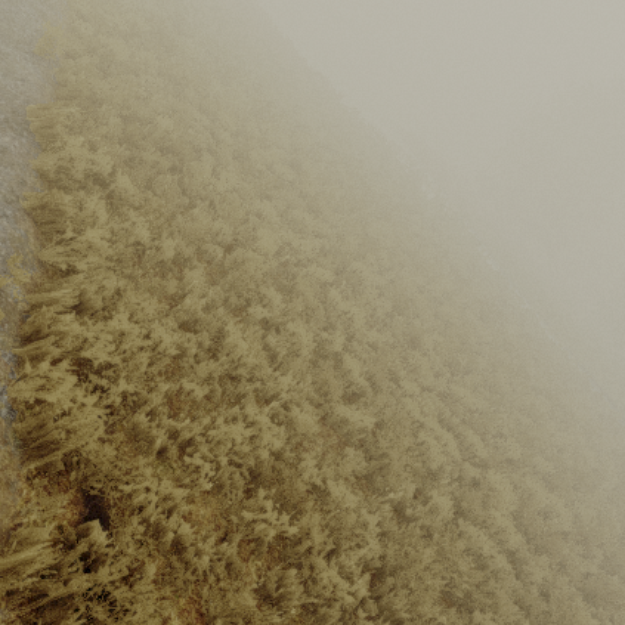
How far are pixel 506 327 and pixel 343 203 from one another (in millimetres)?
8774

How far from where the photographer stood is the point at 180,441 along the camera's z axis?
5.08 m

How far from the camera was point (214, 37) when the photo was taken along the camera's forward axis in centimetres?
1735

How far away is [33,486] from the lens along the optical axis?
393 cm

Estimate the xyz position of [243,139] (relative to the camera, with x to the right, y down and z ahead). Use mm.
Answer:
(-1839, -4599, 12001)

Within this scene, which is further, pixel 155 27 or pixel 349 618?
pixel 155 27

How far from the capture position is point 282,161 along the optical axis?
1375cm

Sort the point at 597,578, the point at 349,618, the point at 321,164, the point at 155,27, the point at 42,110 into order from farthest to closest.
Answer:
the point at 321,164 > the point at 155,27 > the point at 597,578 > the point at 42,110 > the point at 349,618

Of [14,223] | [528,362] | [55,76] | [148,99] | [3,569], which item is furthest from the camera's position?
[528,362]

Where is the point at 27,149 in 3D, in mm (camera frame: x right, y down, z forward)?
(-3622, -2081, 5710)

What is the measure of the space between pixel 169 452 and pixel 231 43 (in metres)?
19.2

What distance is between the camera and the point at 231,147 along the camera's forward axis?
11091mm

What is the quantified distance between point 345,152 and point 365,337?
41.3ft

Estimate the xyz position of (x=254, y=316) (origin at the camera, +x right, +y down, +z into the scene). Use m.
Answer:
(-0.91, 0.03, 7.44)

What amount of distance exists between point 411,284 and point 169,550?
410 inches

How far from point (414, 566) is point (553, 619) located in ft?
11.2

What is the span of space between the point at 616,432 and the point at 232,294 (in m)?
19.7

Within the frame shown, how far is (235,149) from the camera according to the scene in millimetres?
11358

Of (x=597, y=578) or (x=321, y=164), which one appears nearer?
(x=597, y=578)

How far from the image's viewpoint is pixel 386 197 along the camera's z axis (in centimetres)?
1871

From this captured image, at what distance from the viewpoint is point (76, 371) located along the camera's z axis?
4.96m

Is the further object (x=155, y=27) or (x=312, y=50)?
(x=312, y=50)
